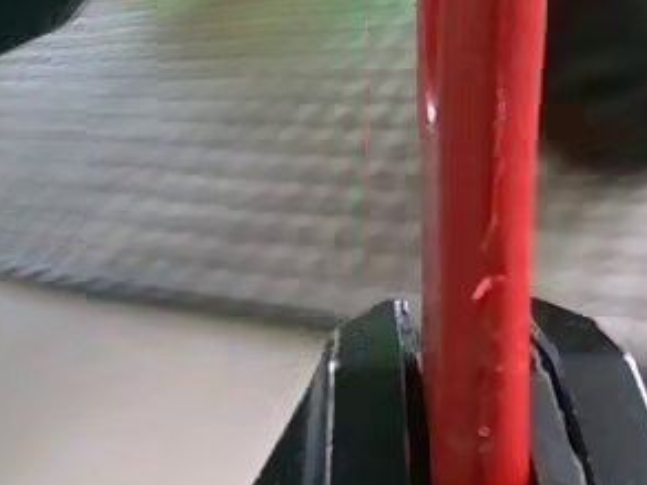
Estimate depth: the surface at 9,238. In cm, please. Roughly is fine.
~30 centimetres
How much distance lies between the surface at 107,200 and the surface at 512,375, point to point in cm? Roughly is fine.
~25 centimetres
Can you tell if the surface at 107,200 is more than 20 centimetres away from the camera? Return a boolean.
True
